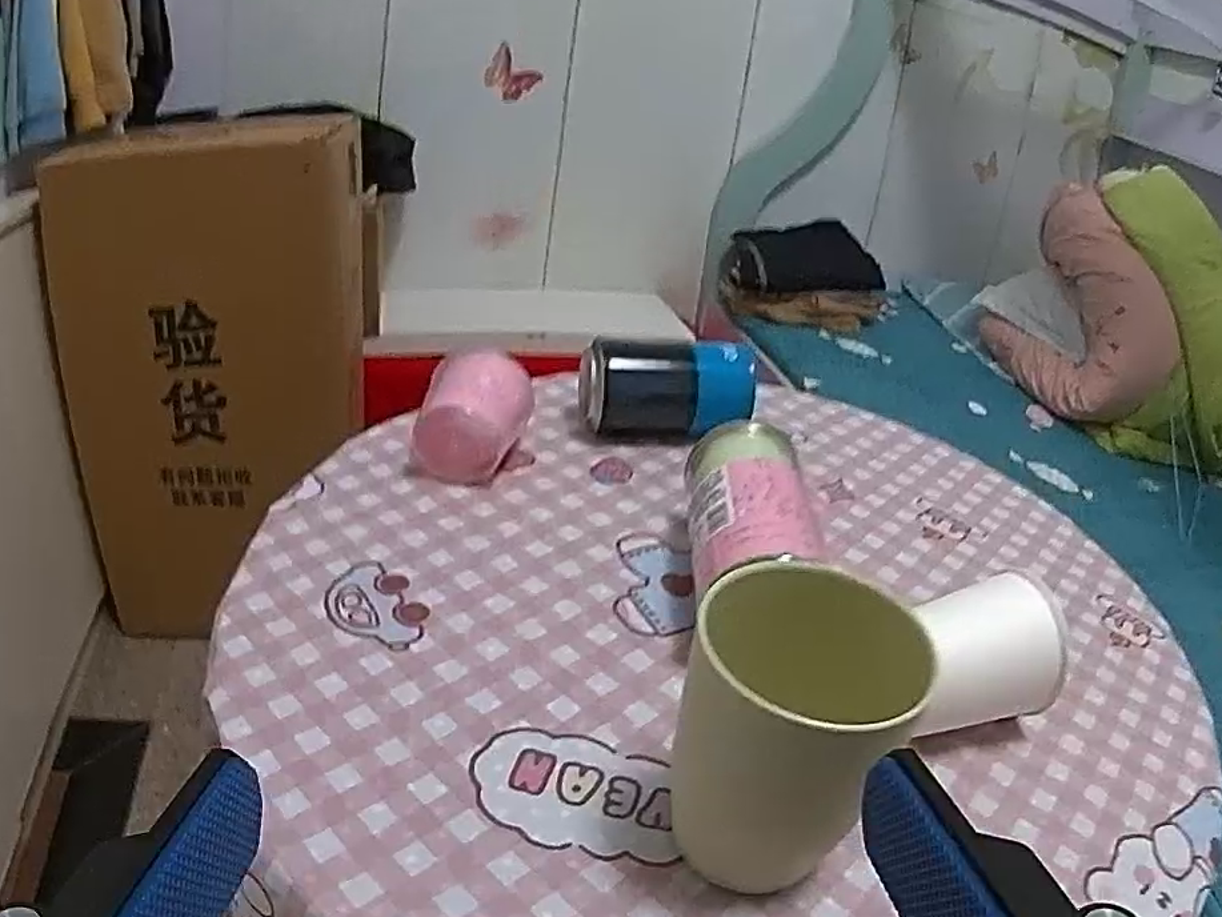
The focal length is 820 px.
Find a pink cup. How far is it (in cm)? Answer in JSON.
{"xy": [475, 409], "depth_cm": 47.2}
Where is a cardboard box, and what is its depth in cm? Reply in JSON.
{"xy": [200, 253], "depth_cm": 97.8}
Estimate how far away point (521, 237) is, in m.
1.750
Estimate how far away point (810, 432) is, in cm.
60.1
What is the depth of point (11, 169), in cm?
96.0
